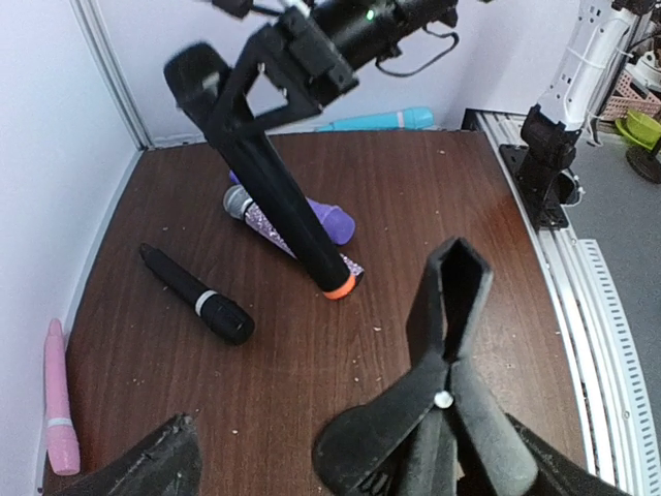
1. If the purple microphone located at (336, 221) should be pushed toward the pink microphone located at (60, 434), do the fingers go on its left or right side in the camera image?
Right.
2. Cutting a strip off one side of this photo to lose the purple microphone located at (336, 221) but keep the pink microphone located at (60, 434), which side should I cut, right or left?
Right.
